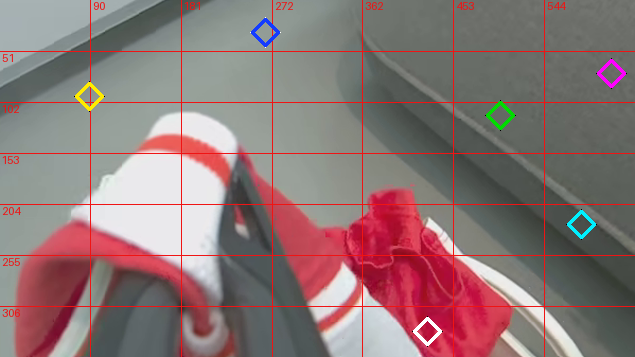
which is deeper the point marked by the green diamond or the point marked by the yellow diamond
the point marked by the yellow diamond
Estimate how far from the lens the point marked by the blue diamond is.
664 mm
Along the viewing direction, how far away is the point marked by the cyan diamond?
465 mm
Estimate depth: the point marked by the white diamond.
322 mm
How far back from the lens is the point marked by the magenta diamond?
365 mm
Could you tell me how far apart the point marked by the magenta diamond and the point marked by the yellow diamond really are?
498 mm
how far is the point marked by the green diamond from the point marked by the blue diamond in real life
330 mm
